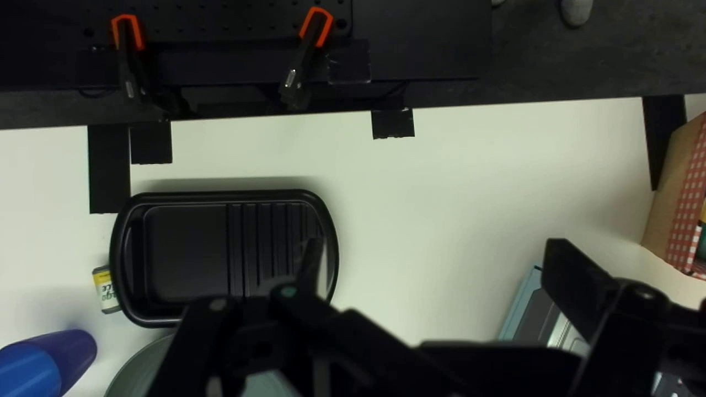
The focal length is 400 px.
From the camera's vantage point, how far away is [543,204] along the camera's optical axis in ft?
1.596

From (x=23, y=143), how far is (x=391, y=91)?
1.473ft

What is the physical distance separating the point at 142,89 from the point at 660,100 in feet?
1.941

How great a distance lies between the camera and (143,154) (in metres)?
0.489

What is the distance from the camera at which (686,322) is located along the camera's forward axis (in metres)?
0.111

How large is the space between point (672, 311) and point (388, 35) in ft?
1.368

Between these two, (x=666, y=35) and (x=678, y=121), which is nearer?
(x=678, y=121)

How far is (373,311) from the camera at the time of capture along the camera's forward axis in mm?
491

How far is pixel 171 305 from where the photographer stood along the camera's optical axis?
0.487 meters

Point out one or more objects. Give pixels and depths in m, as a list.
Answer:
- oven [521,305]: 0.450 m

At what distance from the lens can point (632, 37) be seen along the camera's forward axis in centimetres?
127.3

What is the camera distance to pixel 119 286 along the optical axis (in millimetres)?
461

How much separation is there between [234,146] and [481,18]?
0.326 metres

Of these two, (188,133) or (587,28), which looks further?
(587,28)

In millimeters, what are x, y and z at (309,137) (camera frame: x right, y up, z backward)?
(-55, 76, -488)

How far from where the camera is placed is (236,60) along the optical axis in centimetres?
46.2

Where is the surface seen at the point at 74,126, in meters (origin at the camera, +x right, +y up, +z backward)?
(-0.338, 0.088, -0.490)

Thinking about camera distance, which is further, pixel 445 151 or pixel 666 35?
pixel 666 35
